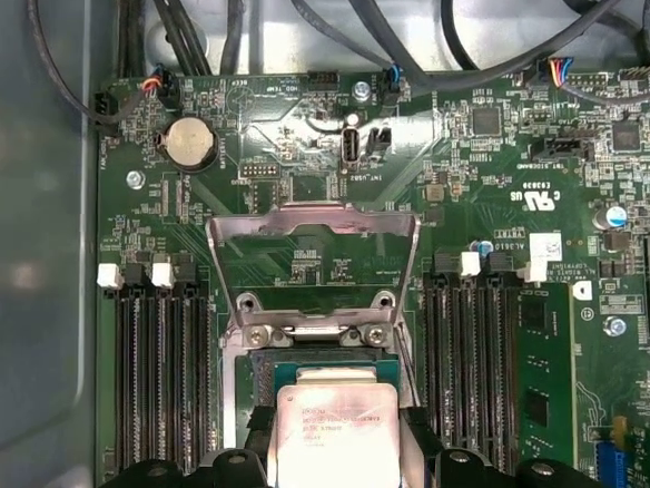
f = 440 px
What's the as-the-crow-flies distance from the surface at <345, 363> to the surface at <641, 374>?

4.8 inches.

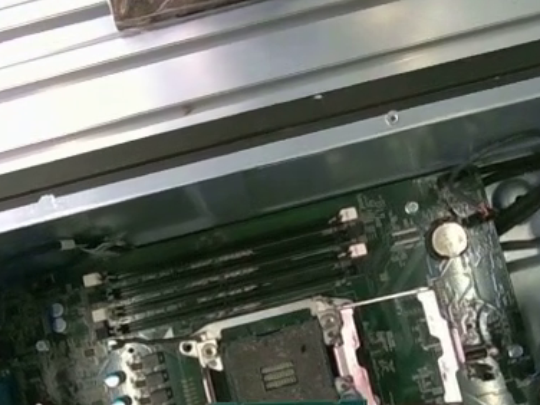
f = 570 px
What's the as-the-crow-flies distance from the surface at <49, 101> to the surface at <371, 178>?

8.3 inches.

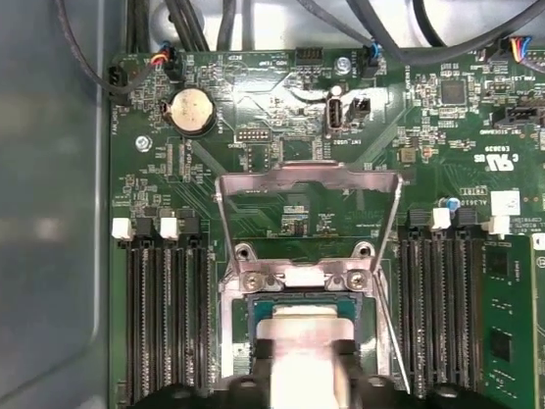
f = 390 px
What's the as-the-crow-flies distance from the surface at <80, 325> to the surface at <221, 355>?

2.4 inches.

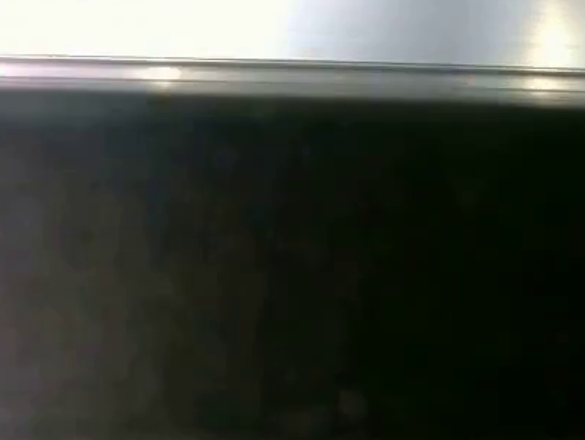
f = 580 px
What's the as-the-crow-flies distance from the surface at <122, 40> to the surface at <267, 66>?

1.9 inches.

